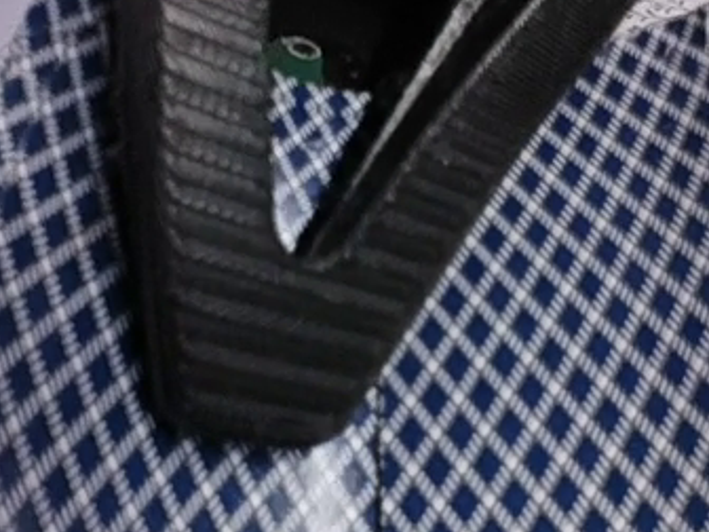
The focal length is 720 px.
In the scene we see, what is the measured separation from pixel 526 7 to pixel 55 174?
0.05 metres

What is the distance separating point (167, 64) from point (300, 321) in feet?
0.08

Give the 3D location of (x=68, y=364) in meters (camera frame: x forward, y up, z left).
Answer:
(0.057, -0.008, 0.024)

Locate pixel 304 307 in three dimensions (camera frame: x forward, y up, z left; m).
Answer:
(0.064, -0.004, 0.004)

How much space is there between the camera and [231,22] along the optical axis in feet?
0.19

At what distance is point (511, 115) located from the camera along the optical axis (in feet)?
0.23

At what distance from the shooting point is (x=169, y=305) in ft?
0.19

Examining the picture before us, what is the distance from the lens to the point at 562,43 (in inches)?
2.81

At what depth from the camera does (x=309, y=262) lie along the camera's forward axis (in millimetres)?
63

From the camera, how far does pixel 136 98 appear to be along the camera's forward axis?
0.188ft

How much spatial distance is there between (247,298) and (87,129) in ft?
0.07

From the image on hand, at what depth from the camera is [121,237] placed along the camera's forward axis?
2.45 inches

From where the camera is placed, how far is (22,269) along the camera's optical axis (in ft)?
0.18

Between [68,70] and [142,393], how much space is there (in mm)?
30

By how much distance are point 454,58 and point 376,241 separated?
0.068ft

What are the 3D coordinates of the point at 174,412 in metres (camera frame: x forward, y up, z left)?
(0.060, -0.012, 0.016)

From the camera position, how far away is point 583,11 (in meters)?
0.07

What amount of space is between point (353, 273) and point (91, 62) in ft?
0.10
